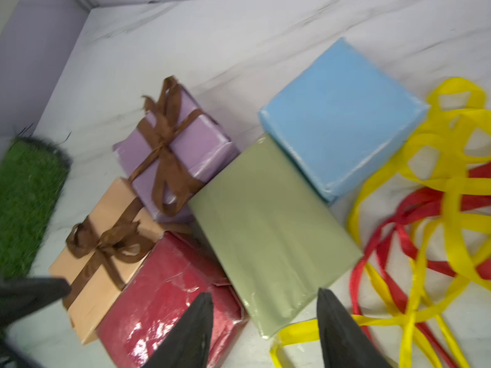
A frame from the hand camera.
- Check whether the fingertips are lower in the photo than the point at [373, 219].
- yes
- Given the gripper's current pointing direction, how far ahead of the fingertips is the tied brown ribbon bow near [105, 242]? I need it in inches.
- about 6.1 in
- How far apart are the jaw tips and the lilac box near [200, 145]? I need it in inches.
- about 8.4 in
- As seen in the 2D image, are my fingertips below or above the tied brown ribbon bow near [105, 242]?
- below
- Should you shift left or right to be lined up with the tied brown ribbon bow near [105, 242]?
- left
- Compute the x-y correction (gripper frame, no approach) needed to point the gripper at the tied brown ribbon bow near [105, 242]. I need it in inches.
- 8.4 in left; 4.2 in down
